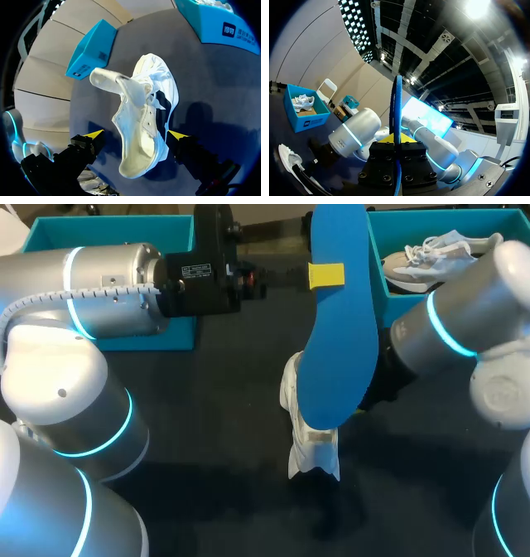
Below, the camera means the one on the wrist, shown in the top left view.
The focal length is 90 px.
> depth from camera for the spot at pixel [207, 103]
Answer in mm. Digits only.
152
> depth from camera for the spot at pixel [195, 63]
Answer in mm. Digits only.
177
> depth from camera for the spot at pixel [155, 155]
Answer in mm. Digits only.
124
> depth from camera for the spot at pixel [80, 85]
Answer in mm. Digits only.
547
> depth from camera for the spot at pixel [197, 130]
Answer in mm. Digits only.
157
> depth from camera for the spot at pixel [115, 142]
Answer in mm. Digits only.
282
